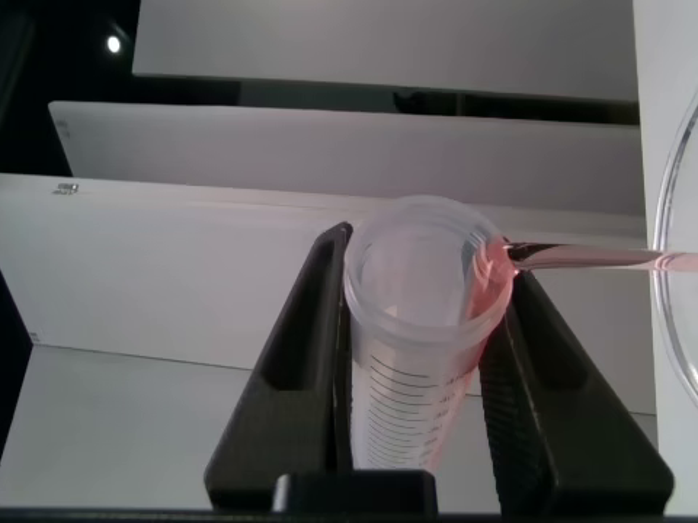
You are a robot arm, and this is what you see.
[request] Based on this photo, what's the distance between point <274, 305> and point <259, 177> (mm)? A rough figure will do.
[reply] 328 mm.
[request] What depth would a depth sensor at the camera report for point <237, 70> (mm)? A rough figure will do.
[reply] 1434 mm.
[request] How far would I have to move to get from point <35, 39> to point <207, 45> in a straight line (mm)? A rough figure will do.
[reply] 1880 mm.
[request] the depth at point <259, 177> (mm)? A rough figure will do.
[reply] 1128 mm.
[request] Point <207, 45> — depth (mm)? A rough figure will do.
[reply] 1452 mm.
